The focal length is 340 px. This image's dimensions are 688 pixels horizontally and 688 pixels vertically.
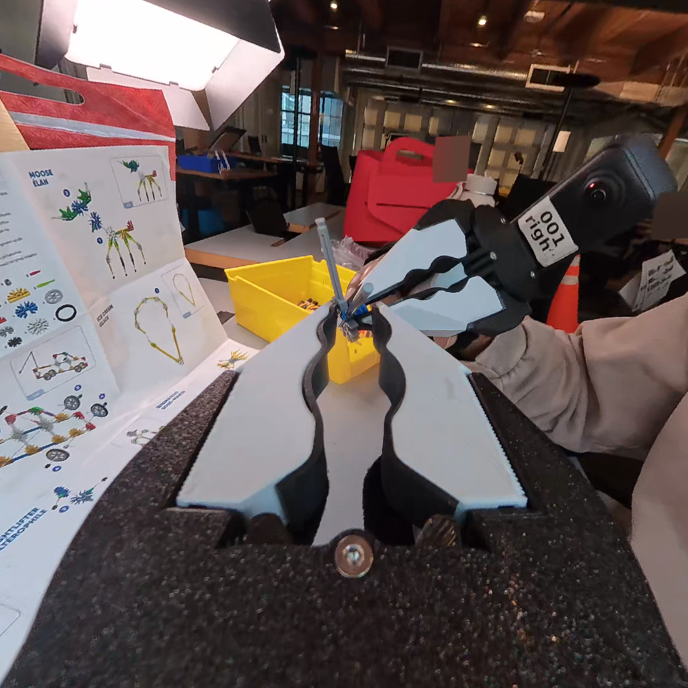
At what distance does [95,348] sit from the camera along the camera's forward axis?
38.0 cm

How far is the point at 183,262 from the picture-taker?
20.14 inches

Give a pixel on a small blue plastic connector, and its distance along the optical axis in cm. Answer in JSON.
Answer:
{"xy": [361, 310], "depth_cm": 15.8}

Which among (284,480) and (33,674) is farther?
(284,480)

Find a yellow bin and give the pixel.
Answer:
(271, 288)

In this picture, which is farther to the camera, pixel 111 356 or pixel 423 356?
pixel 111 356

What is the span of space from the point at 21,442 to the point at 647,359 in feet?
2.029

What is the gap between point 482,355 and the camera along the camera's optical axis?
35.4 centimetres

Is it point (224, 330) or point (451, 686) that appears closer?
point (451, 686)

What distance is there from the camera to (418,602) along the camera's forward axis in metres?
0.047

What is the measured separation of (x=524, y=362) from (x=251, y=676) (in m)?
0.388

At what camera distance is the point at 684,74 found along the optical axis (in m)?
4.563

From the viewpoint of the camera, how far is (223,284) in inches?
31.91

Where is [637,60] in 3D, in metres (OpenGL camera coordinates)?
(4.314, 4.145, -4.702)

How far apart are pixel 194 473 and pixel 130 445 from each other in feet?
1.236

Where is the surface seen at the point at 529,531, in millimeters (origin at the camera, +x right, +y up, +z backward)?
(33, -33, -58)

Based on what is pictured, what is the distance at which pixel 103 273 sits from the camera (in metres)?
0.387

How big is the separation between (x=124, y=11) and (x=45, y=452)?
54.3 centimetres

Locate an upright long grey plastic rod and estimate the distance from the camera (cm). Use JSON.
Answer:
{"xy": [328, 257], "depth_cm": 15.1}

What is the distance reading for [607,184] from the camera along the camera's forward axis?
0.176 metres
